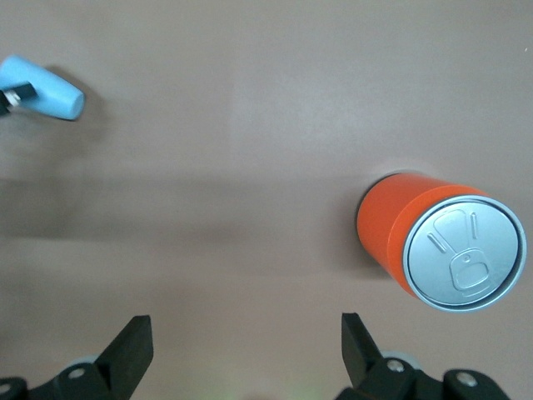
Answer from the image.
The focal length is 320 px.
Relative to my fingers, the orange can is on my right.
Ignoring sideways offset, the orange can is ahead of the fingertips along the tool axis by 25.8 cm.
